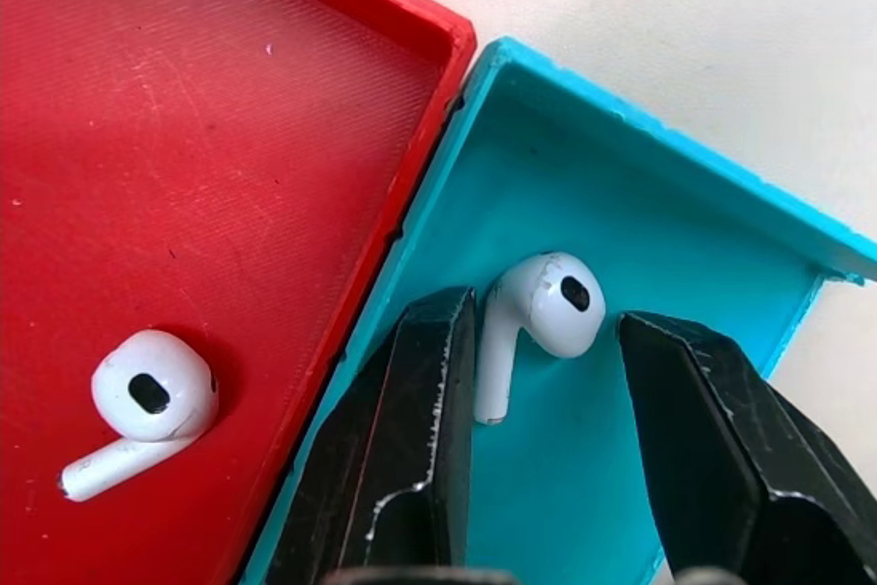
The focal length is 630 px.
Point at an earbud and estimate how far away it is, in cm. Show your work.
Pixel: (154, 387)
Endpoints: (92, 376), (162, 460)
Size in the image = sqrt((162 - 92)^2 + (460 - 376)^2) = 109 px
Real size ≈ 1.6 cm
Distance from the camera = focal length * real size / size in the image = 630 * 1.6 / 109 = 9.2 cm
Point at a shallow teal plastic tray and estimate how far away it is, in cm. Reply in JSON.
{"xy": [548, 163], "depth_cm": 9.7}
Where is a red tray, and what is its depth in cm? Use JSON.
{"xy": [229, 95], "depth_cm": 9.0}
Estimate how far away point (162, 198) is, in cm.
9.3
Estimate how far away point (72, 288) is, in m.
0.09
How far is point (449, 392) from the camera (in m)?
0.07
